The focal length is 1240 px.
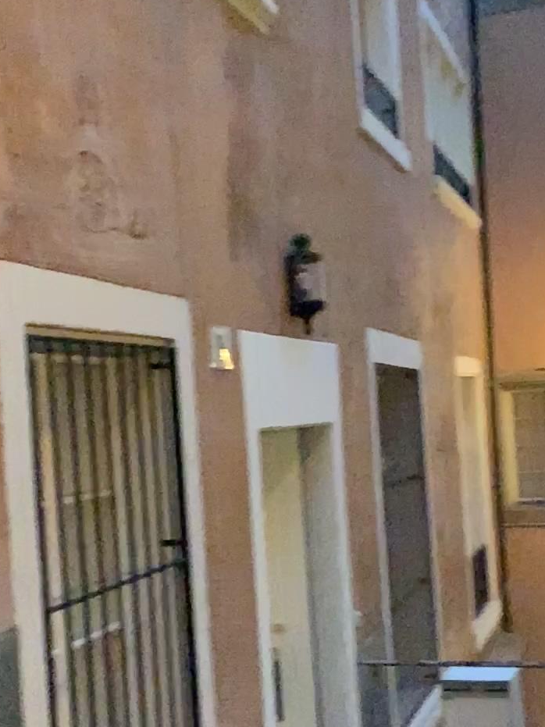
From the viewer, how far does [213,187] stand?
4480mm

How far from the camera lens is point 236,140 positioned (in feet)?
15.7

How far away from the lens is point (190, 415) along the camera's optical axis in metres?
4.10

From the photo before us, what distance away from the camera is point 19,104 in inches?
122

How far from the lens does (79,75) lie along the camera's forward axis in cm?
344

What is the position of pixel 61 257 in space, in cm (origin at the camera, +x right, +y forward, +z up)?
(-56, 326, 28)

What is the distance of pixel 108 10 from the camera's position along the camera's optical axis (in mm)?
3671

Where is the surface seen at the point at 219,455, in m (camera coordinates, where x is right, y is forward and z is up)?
(-0.19, 4.35, -0.32)

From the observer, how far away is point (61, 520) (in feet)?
11.2

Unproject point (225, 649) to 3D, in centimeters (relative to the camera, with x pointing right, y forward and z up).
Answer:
(-16, 428, -99)

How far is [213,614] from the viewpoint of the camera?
4.21 m

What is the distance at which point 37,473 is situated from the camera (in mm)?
3120
